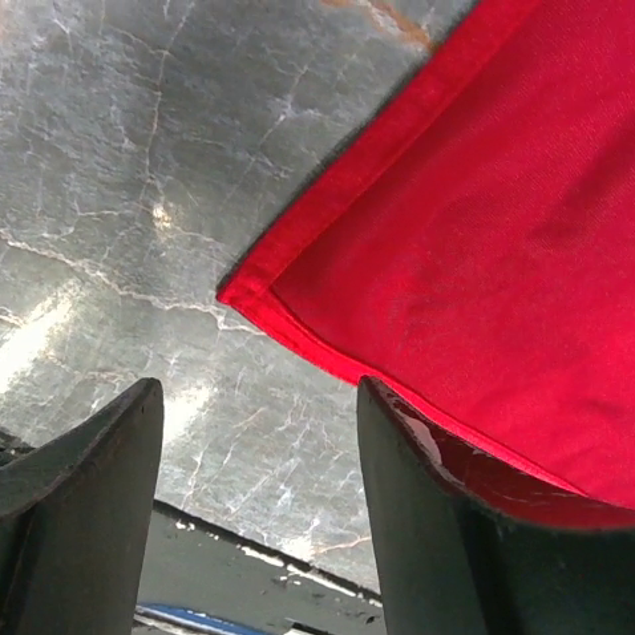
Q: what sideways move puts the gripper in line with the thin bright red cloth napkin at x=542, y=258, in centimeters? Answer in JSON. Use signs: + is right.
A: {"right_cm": 8.0}
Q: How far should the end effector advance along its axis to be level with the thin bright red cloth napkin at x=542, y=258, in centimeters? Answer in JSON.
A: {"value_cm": 3.4}
